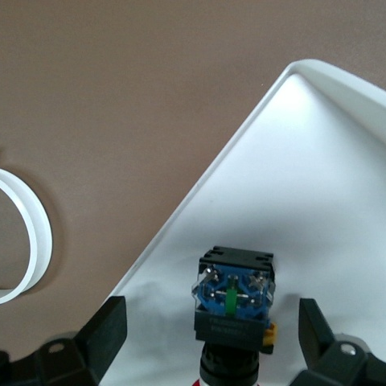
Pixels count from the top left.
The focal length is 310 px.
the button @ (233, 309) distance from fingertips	2.6 centimetres
